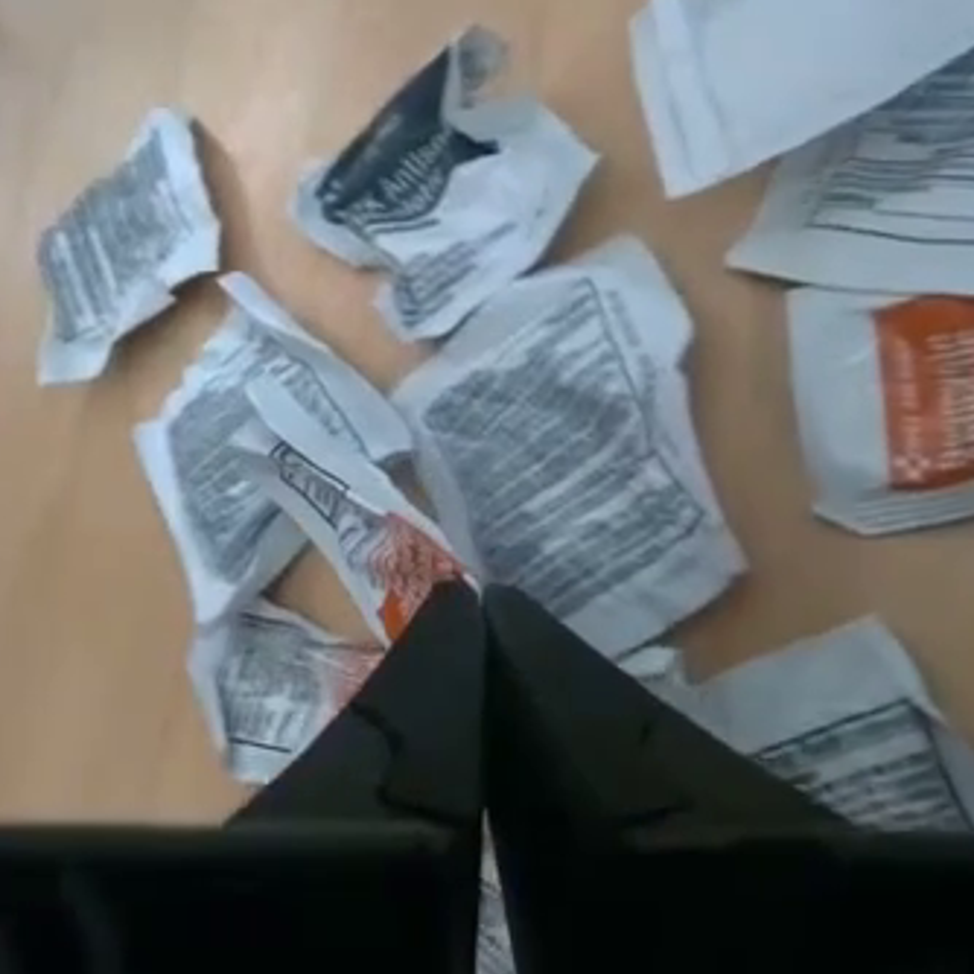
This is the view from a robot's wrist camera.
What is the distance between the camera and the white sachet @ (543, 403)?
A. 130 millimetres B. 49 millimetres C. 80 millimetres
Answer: A
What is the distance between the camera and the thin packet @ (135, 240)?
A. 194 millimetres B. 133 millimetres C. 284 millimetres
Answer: A
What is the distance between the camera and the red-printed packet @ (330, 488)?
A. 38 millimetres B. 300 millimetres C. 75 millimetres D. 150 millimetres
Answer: D
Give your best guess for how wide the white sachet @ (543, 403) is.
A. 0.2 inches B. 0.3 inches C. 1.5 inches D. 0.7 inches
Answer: C
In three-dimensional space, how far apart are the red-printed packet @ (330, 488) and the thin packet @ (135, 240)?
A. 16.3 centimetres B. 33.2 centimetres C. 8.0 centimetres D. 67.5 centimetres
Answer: C
